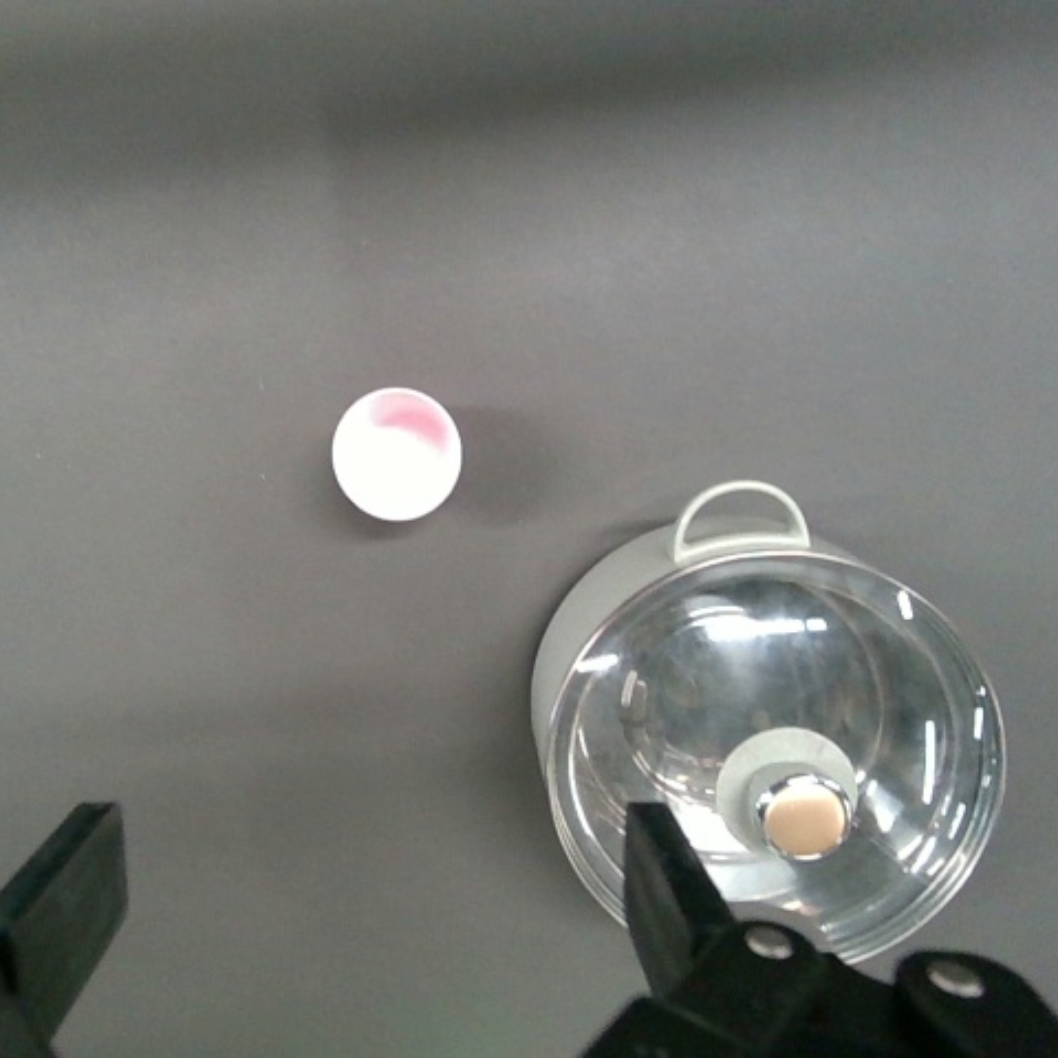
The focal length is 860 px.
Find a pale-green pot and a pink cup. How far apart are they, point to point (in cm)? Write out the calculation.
Pale-green pot: pixel (761, 748), depth: about 42.7 cm
Pink cup: pixel (397, 455), depth: about 53.5 cm
Offset across the image: about 24.3 cm
Depth offset = 53.5 - 42.7 = 10.8 cm
Distance = sqrt(offset across the image^2 + depth offset^2) = sqrt(24.3^2 + 10.8^2) = 26.6 cm
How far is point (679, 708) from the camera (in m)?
0.564
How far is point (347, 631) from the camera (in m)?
0.606
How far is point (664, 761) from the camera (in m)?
0.568
